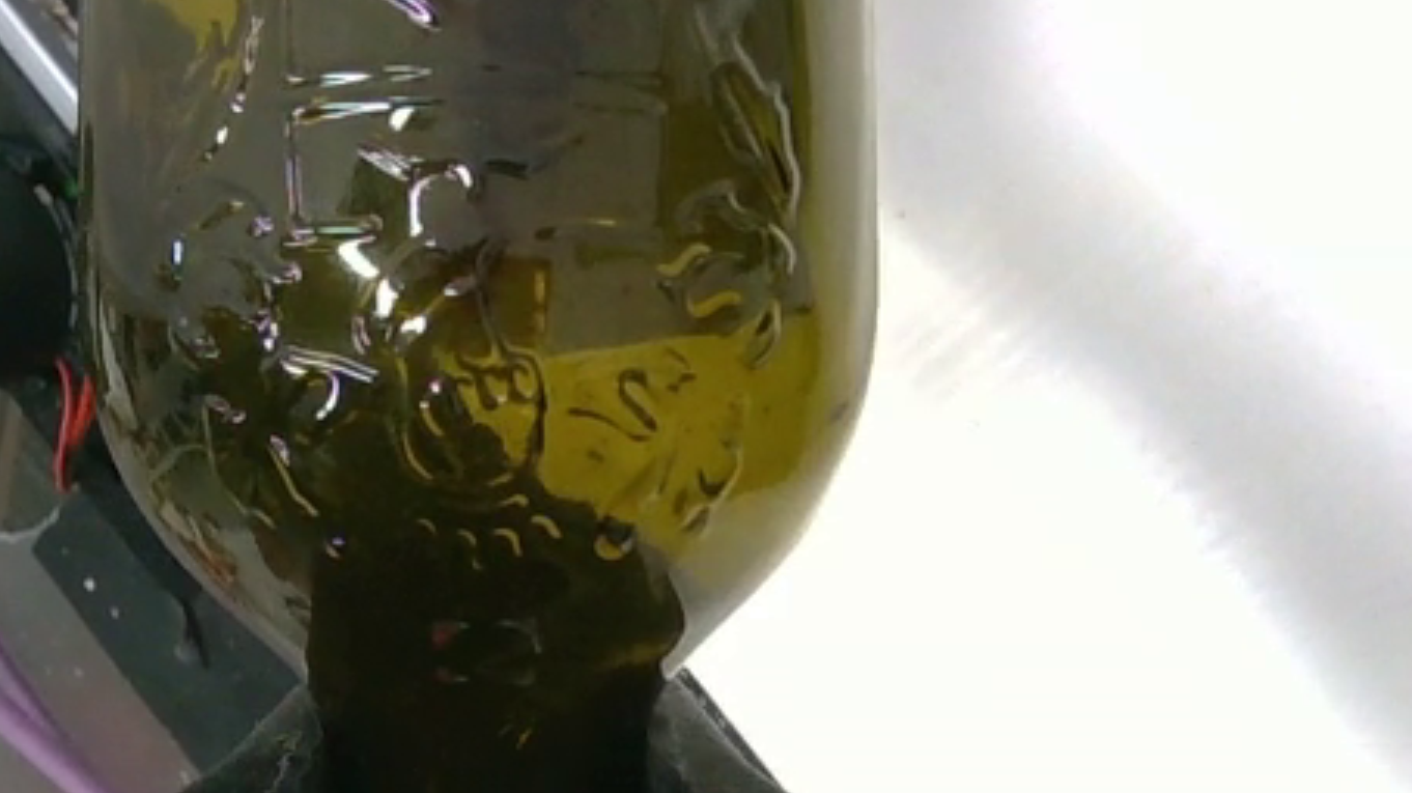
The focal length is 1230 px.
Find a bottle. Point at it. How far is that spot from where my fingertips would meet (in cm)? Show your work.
Where the fingertips would meet: pixel (502, 688), depth ~ 14.9 cm
Bottle: pixel (477, 237), depth ~ 8.5 cm
Ahead = object depth - fingertip depth = 8.5 - 14.9 = -6.4 cm
Right of the fingertips ~ 0.1 cm
Down from the fingertips ~ -4.0 cm
Straight-line distance = sqrt(ahead**2 + right**2 + down**2) = sqrt((-6.4)**2 + 0.1**2 + (-4.0)**2) = 7.5 cm
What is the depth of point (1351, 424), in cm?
21.2
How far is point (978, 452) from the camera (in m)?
0.243
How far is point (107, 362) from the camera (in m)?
0.106
